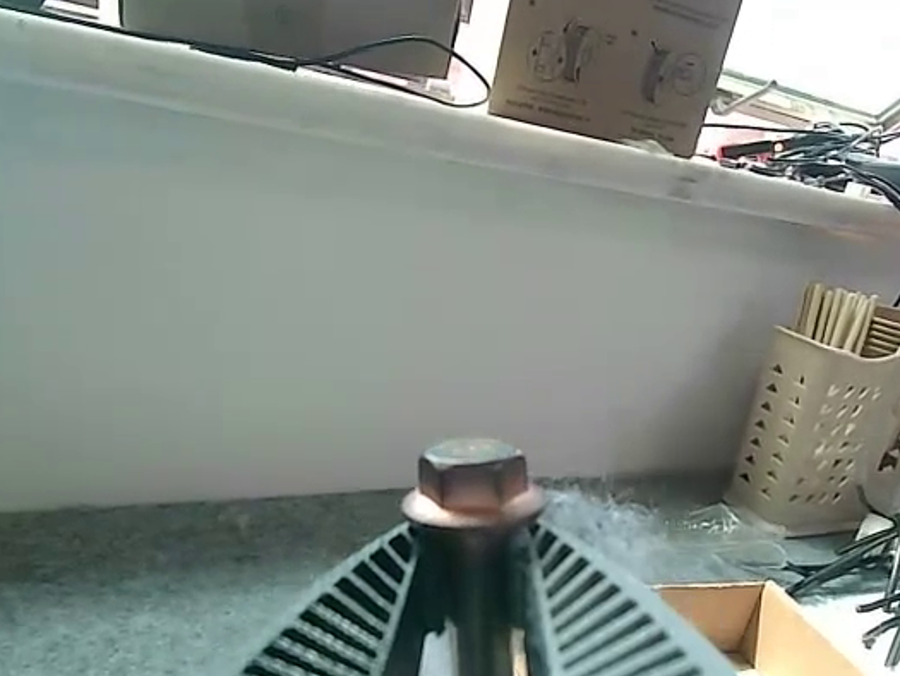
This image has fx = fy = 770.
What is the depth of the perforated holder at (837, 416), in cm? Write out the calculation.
Physical size ~ 15.2 cm
Edges: (808, 533), (860, 357)
Size in pixels = sqrt((860 - 808)**2 + (533 - 357)**2) = 184 px
Depth = focal length * physical size / size in pixels = 770 * 15.2 / 184 = 63.6 cm
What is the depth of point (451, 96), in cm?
54.0
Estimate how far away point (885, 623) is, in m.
0.516
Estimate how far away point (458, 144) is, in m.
0.475
